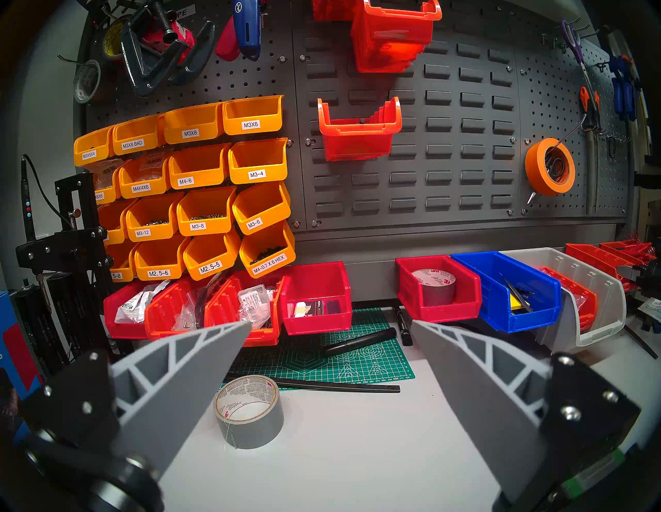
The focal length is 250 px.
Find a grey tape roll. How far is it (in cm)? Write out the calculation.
Pixel: (246, 406)
Endpoints: (217, 418), (281, 405)
Apparent size = sqrt((281 - 217)^2 + (418 - 405)^2) = 65 px
True size: about 8.1 cm
Distance from the camera = focal length * true size / apparent size = 250 * 8.1 / 65 = 31.2 cm
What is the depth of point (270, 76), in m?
0.417
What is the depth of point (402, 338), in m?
0.495
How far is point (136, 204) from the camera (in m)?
0.422
